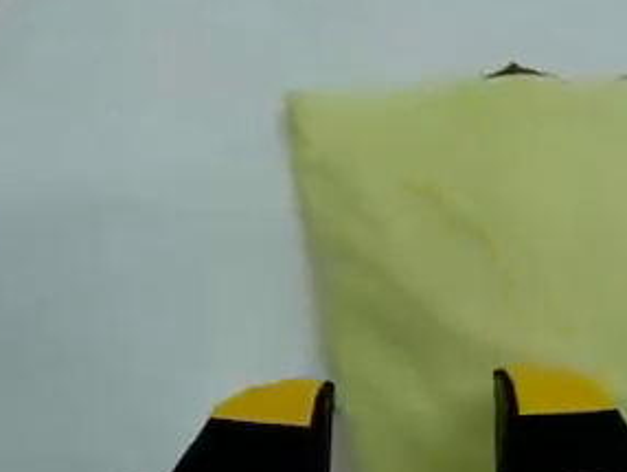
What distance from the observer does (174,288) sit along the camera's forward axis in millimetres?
167

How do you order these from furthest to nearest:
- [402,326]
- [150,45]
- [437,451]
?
[150,45], [402,326], [437,451]

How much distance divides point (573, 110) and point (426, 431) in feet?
0.609

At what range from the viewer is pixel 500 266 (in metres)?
0.162

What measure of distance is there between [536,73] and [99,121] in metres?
0.246

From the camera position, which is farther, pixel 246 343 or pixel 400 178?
pixel 400 178

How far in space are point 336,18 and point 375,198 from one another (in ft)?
0.498

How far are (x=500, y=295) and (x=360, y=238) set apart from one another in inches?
2.20

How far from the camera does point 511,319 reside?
15.1 cm

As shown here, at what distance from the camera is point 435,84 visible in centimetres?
23.2

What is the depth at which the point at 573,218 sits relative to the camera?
17.3 cm

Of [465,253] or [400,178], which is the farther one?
[400,178]

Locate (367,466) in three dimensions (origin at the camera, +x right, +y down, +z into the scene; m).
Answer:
(0.013, 0.071, 0.130)

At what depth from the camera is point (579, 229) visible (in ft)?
0.558

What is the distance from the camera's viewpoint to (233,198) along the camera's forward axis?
19.0 cm

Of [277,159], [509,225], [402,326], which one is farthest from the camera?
[277,159]

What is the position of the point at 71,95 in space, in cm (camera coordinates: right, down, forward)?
(-14.2, -7.3, 23.2)

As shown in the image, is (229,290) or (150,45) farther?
(150,45)

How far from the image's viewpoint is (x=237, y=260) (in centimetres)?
17.4

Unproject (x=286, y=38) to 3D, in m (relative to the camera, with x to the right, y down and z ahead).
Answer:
(-0.019, -0.116, 0.259)

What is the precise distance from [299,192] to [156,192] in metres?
0.062

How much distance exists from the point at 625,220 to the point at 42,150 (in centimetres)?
28.3

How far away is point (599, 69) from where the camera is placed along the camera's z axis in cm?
24.8
